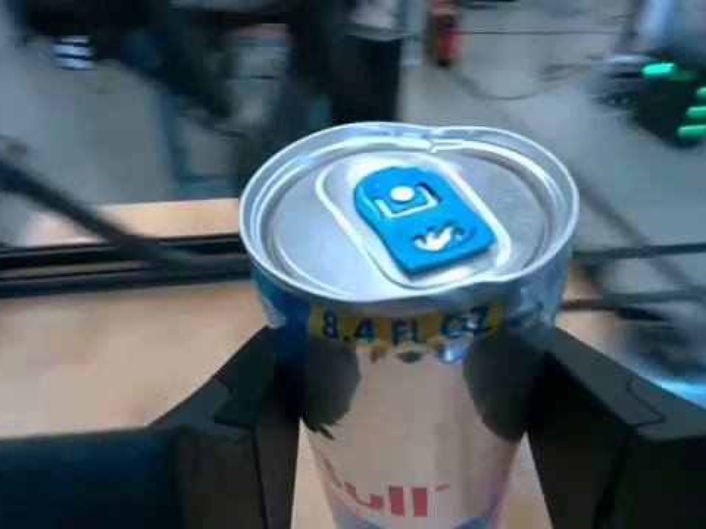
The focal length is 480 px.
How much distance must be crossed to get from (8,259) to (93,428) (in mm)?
283

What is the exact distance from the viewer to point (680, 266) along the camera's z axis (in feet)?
6.78

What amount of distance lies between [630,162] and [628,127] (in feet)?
2.01

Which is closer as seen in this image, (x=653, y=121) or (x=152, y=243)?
(x=152, y=243)

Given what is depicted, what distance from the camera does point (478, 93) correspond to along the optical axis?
3.76 metres

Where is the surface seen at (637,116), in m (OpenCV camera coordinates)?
(2.032, -1.055, 3.375)

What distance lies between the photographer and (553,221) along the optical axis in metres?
0.08

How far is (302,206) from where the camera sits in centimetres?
8.5

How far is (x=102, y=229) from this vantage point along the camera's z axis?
1.753 feet

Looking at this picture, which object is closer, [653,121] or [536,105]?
[653,121]

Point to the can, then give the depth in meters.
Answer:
(411, 316), 0.069 meters

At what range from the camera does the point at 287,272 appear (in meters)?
0.07

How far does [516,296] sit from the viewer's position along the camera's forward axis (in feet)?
0.23

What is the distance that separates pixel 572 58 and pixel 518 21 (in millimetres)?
581

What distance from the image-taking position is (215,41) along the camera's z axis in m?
0.21

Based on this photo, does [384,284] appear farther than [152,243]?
No

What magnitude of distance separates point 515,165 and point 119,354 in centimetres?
50.2

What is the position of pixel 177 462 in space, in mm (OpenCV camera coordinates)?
(-16, 18, 44)
